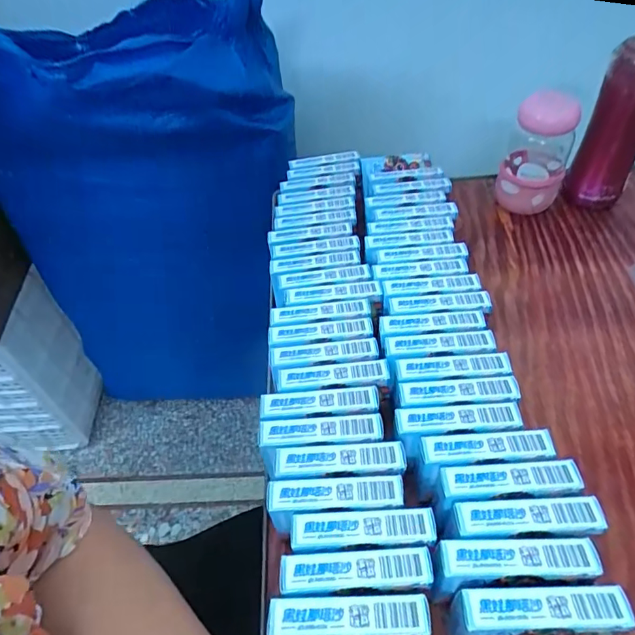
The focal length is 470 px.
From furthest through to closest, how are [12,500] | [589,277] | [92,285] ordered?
[92,285], [589,277], [12,500]

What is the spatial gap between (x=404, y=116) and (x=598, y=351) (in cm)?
63.5

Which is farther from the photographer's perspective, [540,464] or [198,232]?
[198,232]

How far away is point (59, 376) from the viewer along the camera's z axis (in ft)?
3.53

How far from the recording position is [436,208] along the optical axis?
0.53m

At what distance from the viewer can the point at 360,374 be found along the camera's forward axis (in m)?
0.39

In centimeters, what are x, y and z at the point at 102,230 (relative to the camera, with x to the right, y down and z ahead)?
(-42.0, -16.9, 92.4)

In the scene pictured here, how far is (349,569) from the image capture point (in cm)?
28.9

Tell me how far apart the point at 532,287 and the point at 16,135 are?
73.1cm

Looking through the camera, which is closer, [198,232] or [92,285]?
[198,232]

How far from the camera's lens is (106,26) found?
1.924 feet

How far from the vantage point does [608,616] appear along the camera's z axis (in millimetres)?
263

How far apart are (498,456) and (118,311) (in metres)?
1.00

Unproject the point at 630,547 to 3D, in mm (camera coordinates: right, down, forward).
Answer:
(230, 169, 348)

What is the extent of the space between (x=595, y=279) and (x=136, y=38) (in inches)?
23.11

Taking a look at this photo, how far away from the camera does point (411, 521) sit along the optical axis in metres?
0.30

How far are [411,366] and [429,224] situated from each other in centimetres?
19.1

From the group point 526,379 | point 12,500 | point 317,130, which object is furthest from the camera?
point 317,130

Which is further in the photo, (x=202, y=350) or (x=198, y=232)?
(x=202, y=350)

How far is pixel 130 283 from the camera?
3.503 feet

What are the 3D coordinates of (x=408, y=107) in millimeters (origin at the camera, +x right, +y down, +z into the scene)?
(172, -397, 896)

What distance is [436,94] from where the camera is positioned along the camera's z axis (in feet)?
2.91

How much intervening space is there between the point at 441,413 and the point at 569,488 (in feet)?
0.31
